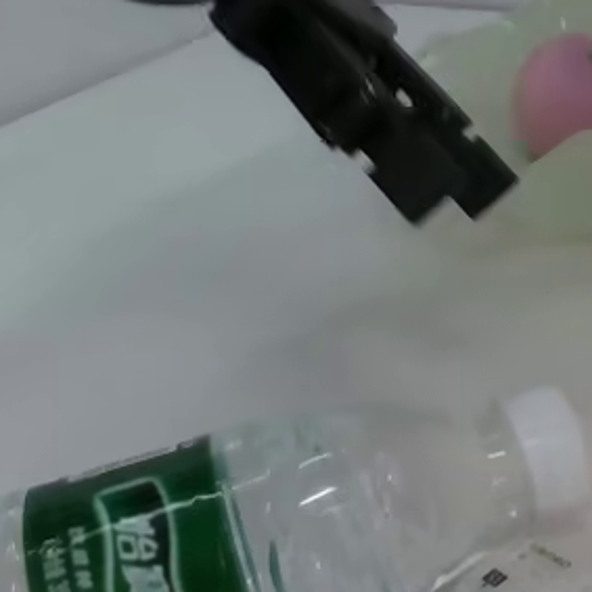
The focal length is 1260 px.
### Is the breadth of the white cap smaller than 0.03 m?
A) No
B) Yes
B

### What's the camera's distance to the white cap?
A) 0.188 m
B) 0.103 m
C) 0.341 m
C

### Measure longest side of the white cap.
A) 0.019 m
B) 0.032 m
B

